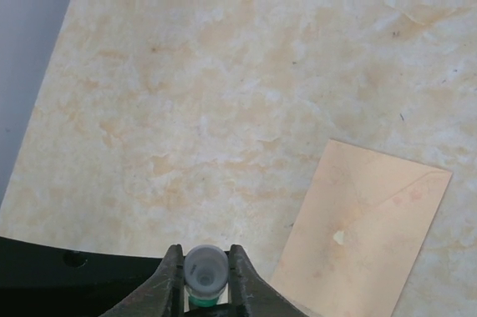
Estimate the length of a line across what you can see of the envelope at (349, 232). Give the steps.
Real size ≈ 11.0 cm
Edges: (299, 212), (414, 259)
Size in the image = √((414 − 299)² + (259 − 212)²) = 124 px
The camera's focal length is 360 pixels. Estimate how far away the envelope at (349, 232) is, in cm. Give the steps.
Depth = focal length × real size / size in the image = 360 × 11.0 / 124 = 31.9 cm
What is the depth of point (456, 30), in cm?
31.9
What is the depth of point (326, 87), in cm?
37.1
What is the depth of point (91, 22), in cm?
58.6
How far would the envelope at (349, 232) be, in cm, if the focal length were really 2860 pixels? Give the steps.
Depth = focal length × real size / size in the image = 2860 × 11.0 / 124 = 253.7 cm
